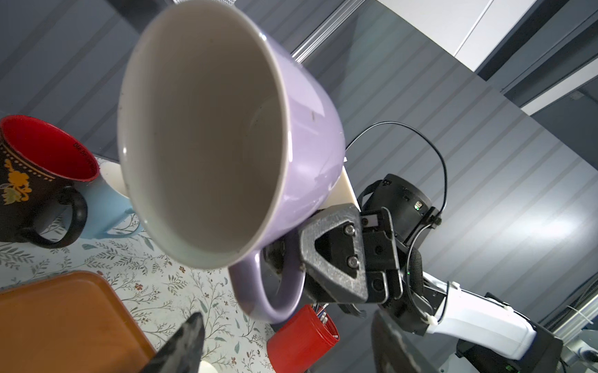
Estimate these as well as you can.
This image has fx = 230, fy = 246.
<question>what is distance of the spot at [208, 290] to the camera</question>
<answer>53.8 cm</answer>
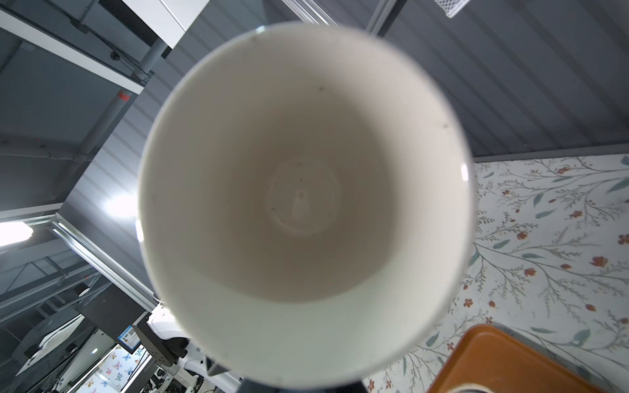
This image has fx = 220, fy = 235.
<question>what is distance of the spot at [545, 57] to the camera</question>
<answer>36.8 cm</answer>
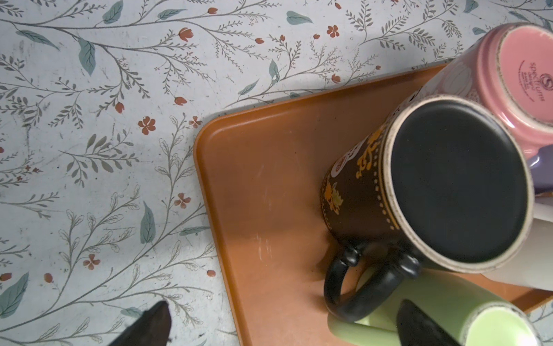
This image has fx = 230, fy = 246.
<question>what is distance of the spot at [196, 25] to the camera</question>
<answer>26.6 cm</answer>
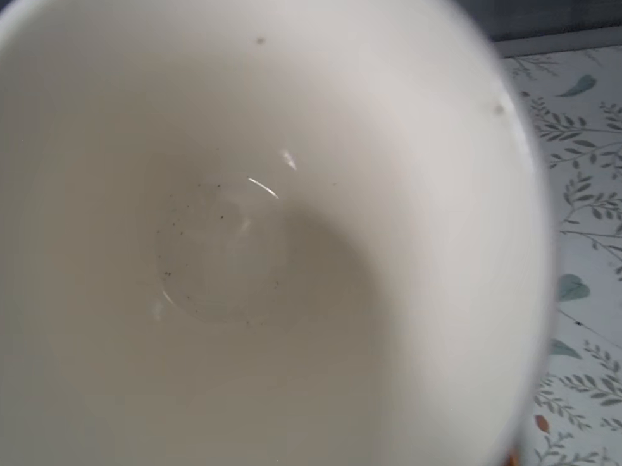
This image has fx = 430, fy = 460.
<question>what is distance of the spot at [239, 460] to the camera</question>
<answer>8.0 cm</answer>
